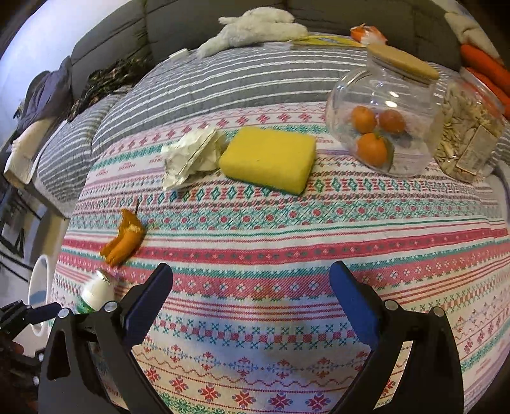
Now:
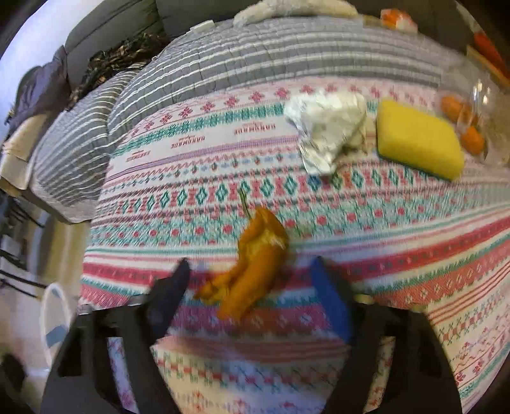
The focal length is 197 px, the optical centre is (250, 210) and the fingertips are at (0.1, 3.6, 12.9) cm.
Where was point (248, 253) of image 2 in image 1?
[123, 234]
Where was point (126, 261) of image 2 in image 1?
[83, 237]
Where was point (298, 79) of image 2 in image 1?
[206, 115]
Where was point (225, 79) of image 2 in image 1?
[162, 117]
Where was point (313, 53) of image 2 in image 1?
[224, 90]
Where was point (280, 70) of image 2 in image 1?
[199, 108]
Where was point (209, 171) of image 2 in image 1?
[129, 187]
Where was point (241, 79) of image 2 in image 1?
[171, 117]
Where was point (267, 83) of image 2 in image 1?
[185, 120]
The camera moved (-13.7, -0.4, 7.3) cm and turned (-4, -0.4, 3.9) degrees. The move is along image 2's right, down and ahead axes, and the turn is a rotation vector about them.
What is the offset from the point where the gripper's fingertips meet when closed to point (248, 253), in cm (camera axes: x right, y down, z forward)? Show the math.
In image 1: (123, 234)
Lens distortion: too large to triangulate
Depth ≈ 11.7 cm
Right of the camera = (x − centre x) × depth ÷ focal length = (248 − 250) × 11.7 ÷ 197 = -0.1 cm
Down from the camera = (y − centre y) × depth ÷ focal length = (253 − 210) × 11.7 ÷ 197 = 2.6 cm
From the fingertips = (right, down, depth) − fingertips = (-0.1, 2.6, 11.7) − (0.1, 3.6, 12.9) = (-0.2, -1.0, -1.2) cm
Between the fingers? maybe
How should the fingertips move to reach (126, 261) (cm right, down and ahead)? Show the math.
In image 1: (83, 237)
Lens distortion: too large to triangulate
Depth ≈ 14.4 cm
Right of the camera ≈ -10.9 cm
Down from the camera ≈ 4.5 cm
From the fingertips = (right, down, depth) − fingertips = (-10.9, 4.5, 14.4) − (0.1, 3.6, 12.9) = (-11.0, 0.9, 1.5) cm
Between the fingers? no
